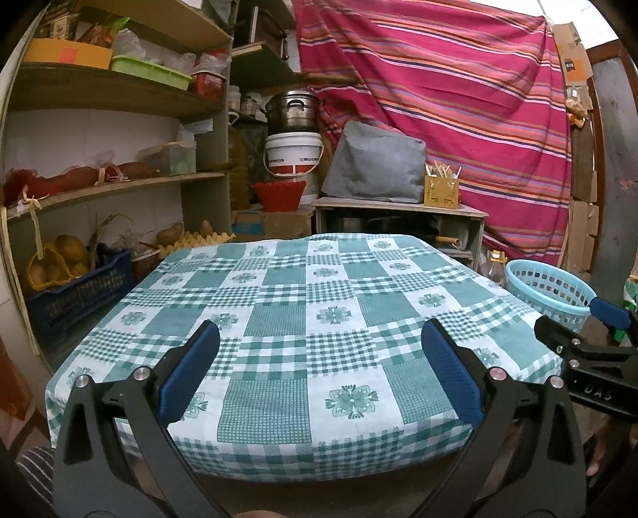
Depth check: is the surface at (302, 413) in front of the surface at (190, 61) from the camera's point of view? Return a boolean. True
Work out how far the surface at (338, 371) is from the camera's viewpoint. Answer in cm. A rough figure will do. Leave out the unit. 23
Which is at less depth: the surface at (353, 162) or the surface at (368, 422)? surface at (368, 422)
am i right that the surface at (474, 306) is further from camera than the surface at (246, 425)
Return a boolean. True
